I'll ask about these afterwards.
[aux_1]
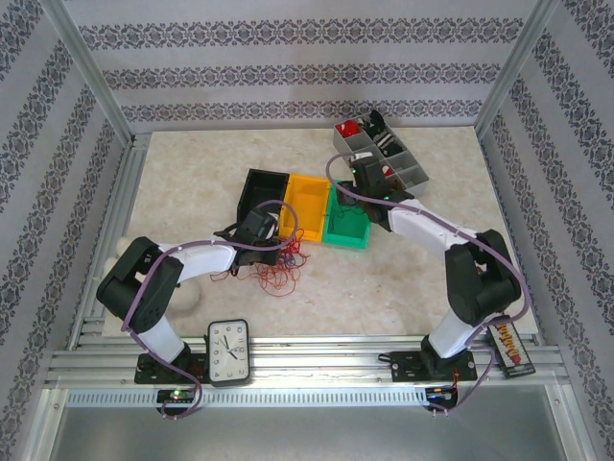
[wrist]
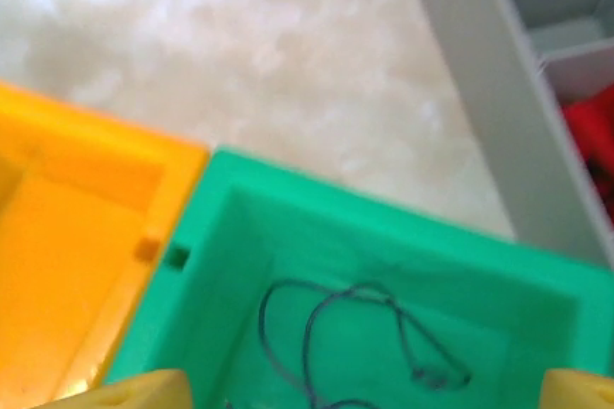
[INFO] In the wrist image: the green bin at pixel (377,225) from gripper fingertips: 66 millimeters.
